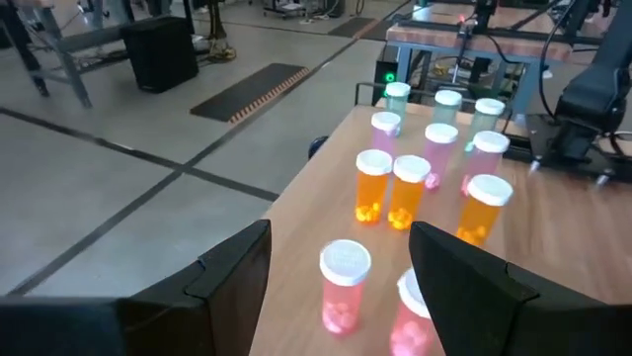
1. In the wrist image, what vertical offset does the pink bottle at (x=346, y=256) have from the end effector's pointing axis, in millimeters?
down by 40
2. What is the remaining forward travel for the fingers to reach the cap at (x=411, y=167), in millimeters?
129
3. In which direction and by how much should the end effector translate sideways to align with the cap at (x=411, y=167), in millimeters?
right by 58
